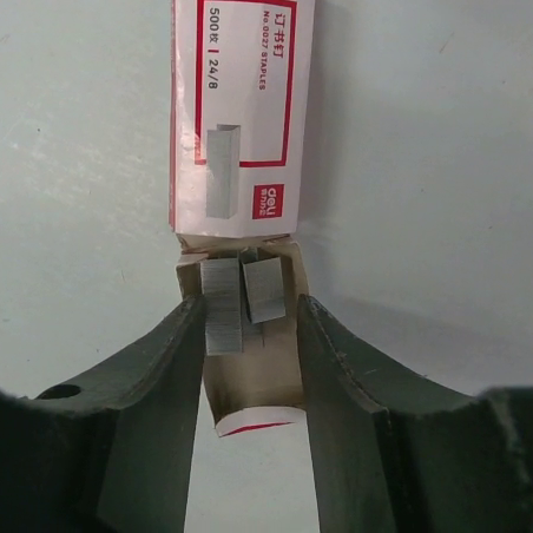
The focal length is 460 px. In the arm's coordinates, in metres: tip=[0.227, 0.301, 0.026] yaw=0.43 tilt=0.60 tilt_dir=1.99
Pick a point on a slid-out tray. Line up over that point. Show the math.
Slid-out tray: pixel (254, 380)
Where the gripper would land: (249, 299)
Error right in the picture ~ 0.002 m
Error up in the picture ~ -0.033 m
Picture right, in the arm's axes = (cos(yaw), sin(yaw)) = (cos(0.43), sin(0.43)) = (0.909, 0.417)
Picture up, in the arm's axes = (-sin(yaw), cos(yaw)) = (-0.417, 0.909)
Move = error right * picture right + error up * picture up = 0.002 * (0.909, 0.417) + (-0.033) * (-0.417, 0.909) = (0.016, -0.029) m
New position = tip + move = (0.227, 0.301) + (0.016, -0.029) = (0.243, 0.272) m
Distance to move = sqrt(0.016**2 + (-0.029)**2) = 0.033 m
Already lined up (within 0.02 m)? 0.033 >= 0.02, so no
